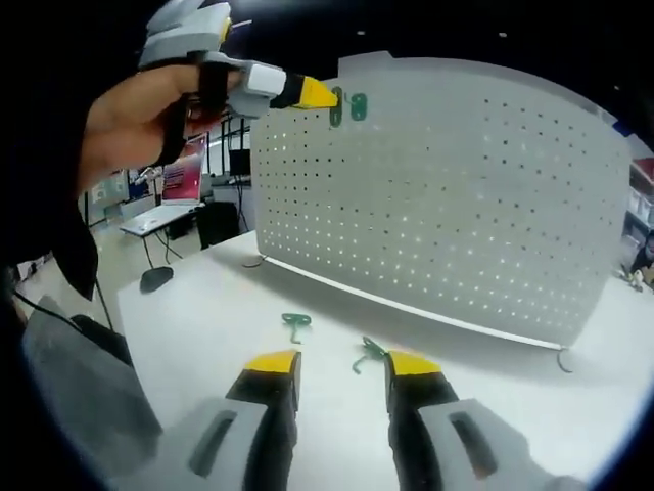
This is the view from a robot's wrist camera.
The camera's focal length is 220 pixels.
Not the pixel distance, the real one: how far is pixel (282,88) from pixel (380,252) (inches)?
10.5 inches.
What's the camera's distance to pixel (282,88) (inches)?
4.9 inches.
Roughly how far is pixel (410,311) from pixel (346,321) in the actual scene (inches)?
4.3 inches.
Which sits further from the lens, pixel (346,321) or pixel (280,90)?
Pixel (346,321).
